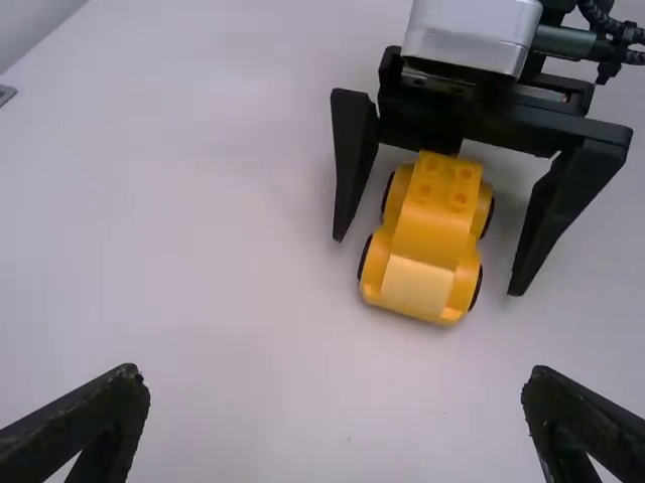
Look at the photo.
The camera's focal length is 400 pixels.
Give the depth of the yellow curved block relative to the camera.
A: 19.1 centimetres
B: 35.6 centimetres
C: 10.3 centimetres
A
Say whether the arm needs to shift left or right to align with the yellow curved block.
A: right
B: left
A
